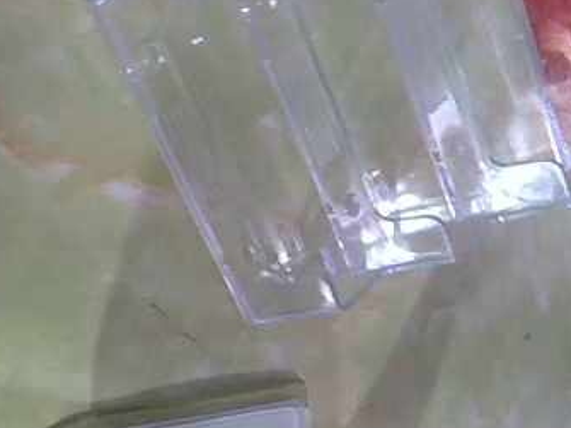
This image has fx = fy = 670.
relative depth the spot at column 519, row 144 wrt the spot at column 101, row 220: 0.04 meters
depth at the spot at column 109, row 271: 0.16 meters
distance camera to the spot at column 438, row 84: 0.20 meters
line length the spot at column 150, row 176 to the spot at column 519, row 144: 0.10 meters
the spot at column 150, row 176 depth: 0.18 meters
direct distance the spot at column 109, row 271–the spot at column 166, row 227: 0.02 meters
point-to-point distance the spot at column 438, row 84–the spot at column 121, row 357: 0.12 meters
